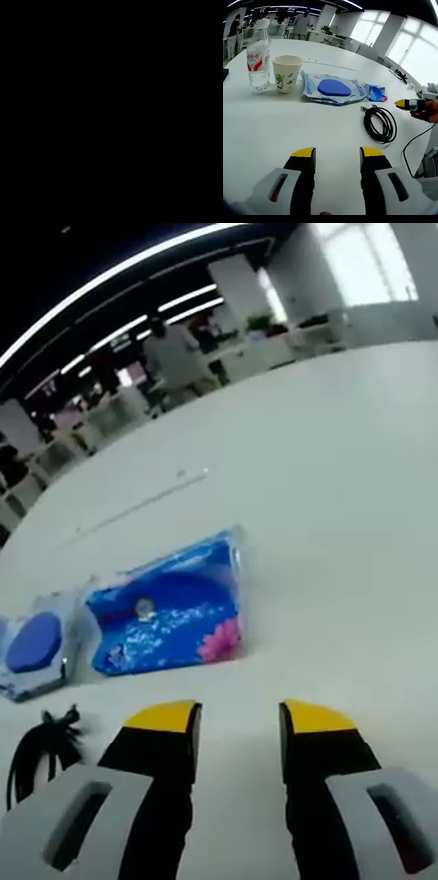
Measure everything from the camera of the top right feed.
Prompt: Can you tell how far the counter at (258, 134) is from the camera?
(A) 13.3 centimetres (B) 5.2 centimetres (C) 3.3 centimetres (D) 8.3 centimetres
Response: A

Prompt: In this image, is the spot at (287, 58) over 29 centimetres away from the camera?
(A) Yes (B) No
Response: B

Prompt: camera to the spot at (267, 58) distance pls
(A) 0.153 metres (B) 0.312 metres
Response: A

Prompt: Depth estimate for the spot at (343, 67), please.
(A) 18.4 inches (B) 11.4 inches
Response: A

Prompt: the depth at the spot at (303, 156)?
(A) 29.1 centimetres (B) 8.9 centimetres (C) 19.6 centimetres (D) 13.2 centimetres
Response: B

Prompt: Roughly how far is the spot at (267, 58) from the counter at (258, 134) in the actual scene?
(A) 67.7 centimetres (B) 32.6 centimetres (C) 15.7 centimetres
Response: C

